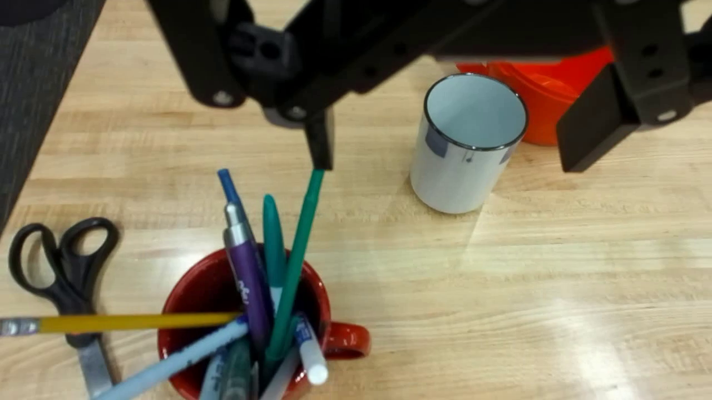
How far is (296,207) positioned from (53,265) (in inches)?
7.33

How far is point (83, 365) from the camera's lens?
0.275 metres

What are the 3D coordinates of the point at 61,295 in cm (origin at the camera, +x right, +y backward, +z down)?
(-21.6, -29.8, 6.8)

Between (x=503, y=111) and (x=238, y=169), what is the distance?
227 mm

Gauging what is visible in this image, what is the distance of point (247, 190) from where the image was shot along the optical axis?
356mm

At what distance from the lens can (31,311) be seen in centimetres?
30.6

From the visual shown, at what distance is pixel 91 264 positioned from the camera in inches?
12.31

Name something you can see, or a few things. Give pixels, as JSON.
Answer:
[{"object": "yellow pencil", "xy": [139, 321]}, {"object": "white cup", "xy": [456, 173]}, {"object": "green pen", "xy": [297, 255]}, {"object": "dark red mug", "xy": [192, 283]}, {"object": "red bowl", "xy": [536, 109]}]

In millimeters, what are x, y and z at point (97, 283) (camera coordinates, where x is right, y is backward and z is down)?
(-203, -317, 64)

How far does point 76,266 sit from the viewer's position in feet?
1.015

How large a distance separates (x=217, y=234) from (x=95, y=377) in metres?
0.125

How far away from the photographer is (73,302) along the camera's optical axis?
0.972 ft

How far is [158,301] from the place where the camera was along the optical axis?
1.025ft

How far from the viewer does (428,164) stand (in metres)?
0.309
